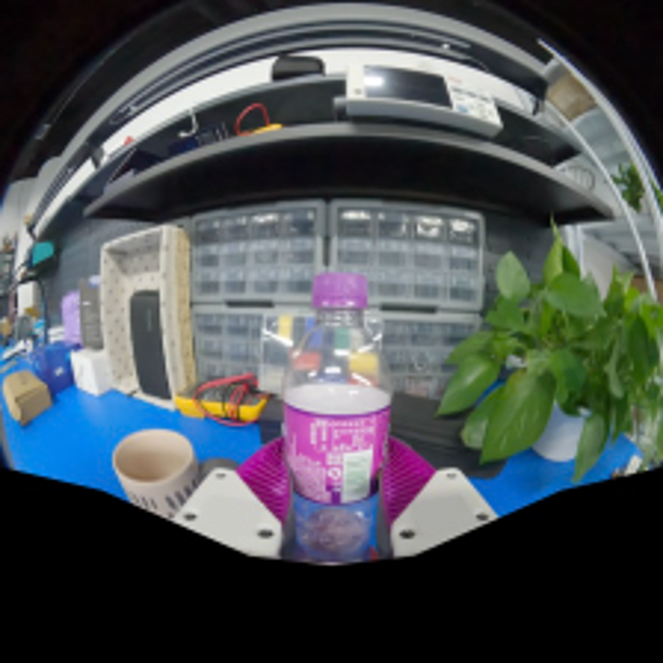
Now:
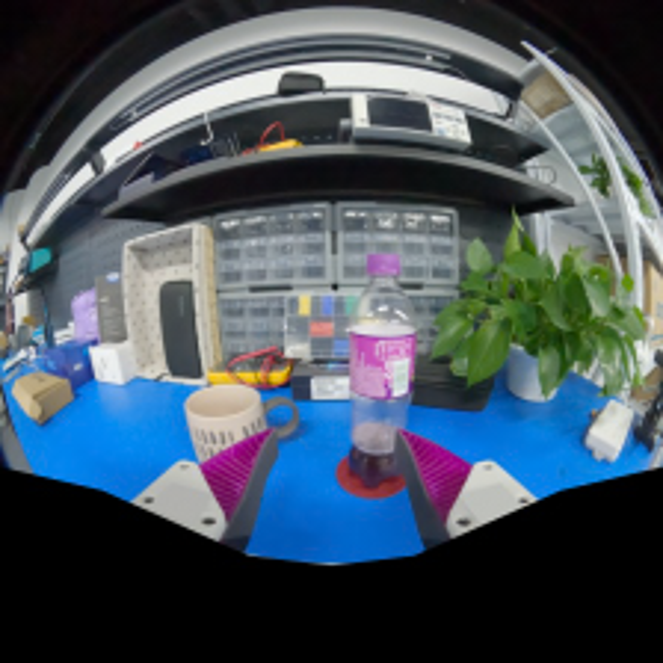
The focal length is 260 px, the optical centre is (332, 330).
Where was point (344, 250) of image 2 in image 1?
[339, 260]
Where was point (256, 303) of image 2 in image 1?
[233, 320]
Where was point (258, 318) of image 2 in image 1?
[236, 337]
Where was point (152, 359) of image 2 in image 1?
[130, 371]
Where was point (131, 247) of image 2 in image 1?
[108, 250]
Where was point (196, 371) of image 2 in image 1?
[165, 393]
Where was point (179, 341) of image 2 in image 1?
[148, 358]
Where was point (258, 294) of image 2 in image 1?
[236, 310]
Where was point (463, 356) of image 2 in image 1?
[480, 419]
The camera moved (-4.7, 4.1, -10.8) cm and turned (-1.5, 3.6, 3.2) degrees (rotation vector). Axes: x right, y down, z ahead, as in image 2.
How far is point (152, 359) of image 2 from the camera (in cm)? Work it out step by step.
Same point in image 1: (130, 371)
Lens distortion: too large to triangulate
Depth by eye: about 58.3 cm
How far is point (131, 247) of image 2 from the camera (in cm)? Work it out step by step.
Same point in image 1: (108, 250)
Lens distortion: too large to triangulate
Depth by eye: about 46.9 cm
